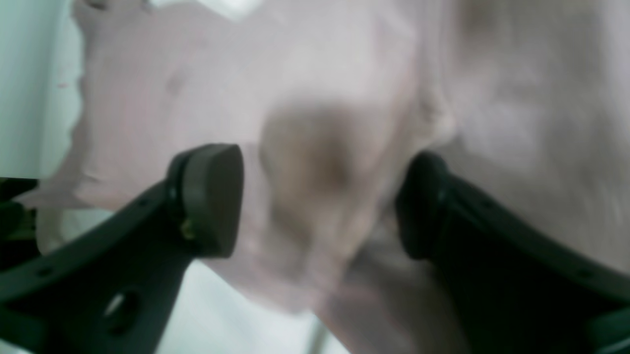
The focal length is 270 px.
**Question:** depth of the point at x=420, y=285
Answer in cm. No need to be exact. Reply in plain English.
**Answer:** I'd say 12 cm.

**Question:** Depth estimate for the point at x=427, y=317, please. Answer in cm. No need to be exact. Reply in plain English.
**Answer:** 11 cm, roughly.

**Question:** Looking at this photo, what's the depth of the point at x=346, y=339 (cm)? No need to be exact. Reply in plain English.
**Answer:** The point at x=346, y=339 sits about 13 cm away.

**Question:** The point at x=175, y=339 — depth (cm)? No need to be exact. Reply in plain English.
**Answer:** Somewhere near 22 cm.

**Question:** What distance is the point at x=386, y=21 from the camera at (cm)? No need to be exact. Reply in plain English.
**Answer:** It's roughly 13 cm from the lens.

